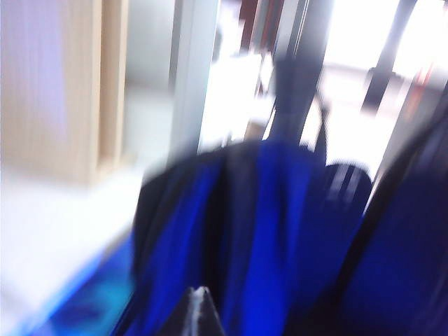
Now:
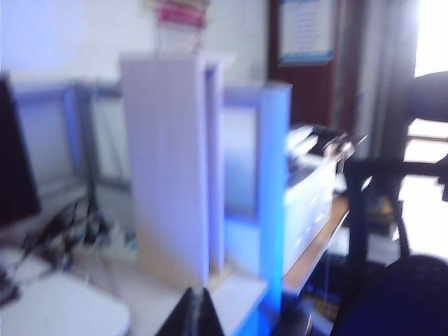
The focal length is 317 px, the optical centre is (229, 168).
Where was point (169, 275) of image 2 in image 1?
[38, 161]
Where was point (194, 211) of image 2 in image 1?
[82, 55]
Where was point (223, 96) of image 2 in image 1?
out of view
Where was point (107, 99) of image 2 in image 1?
out of view
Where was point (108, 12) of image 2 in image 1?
out of view
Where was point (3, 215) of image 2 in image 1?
out of view
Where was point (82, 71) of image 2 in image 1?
out of view
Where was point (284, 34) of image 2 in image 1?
out of view
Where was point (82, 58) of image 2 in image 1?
out of view
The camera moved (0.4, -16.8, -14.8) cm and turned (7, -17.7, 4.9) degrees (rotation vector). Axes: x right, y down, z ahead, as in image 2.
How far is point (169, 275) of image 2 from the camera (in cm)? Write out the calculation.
Same point in image 1: (38, 161)
Lens distortion: small
Without the rotation = (38, 161) rotated by (-7, 17.7, -4.9) degrees = (154, 209)
Shift in y = 209 − 275 = -66 px
Pixels from centre = 209 − 168 = 41 px
Depth = (focal length × move down − pixels from centre × move ahead) / shift = (317 × (-16.8) − 41 × (-14.8)) / (-66) = (-5325.6 − (-606.8)) / (-66) = -4718.8 / (-66) = 71.5 cm
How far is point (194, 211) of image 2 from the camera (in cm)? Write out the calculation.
Same point in image 1: (82, 55)
Lens distortion: small
Without the rotation = (82, 55) rotated by (-7, 17.7, -4.9) degrees = (185, 112)
Shift in y = 112 − 211 = -99 px
Pixels from centre = 112 − 168 = -56 px
Depth = (focal length × move down − pixels from centre × move ahead) / shift = (317 × (-16.8) − (-56) × (-14.8)) / (-99) = (-5325.6 − 828.8) / (-99) = -6154.4 / (-99) = 62.2 cm
